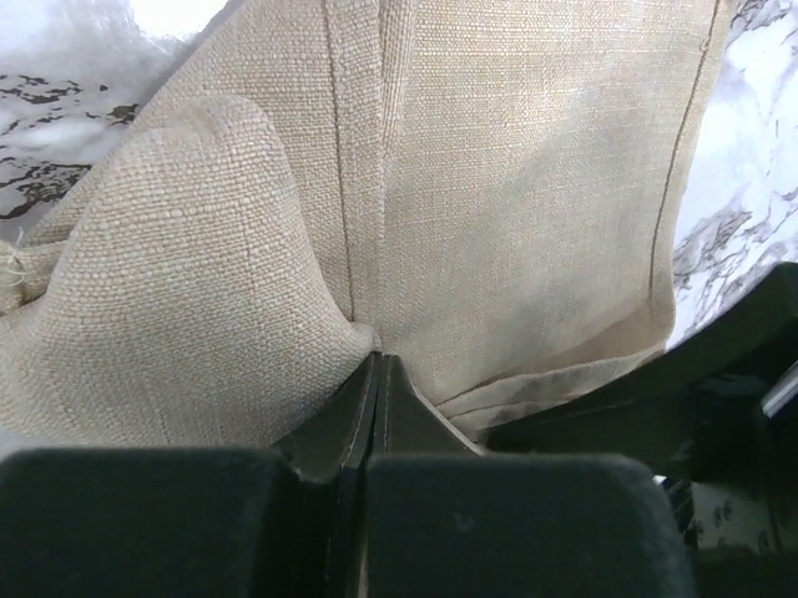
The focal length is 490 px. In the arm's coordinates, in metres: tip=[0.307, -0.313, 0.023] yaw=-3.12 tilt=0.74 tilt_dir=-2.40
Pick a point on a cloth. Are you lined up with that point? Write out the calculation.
Cloth: pixel (439, 183)
Where the gripper would land if lowered vertically: (368, 356)
Offset right in the image ≈ 0.024 m
Offset up in the image ≈ 0.052 m
Image right, in the arm's axes = (cos(yaw), sin(yaw)) = (cos(-3.12), sin(-3.12)) = (-1.000, -0.022)
Image up, in the arm's axes = (-sin(yaw), cos(yaw)) = (0.022, -1.000)
Move = offset right × image right + offset up × image up = 0.024 × (-1.000, -0.022) + 0.052 × (0.022, -1.000) = (-0.023, -0.053) m
New position = tip + move = (0.307, -0.313) + (-0.023, -0.053) = (0.284, -0.366) m
Length of the move = √((-0.023)² + (-0.053)²) = 0.058 m
Lined up (within 0.02 m)? 0.058 ≥ 0.02, so no
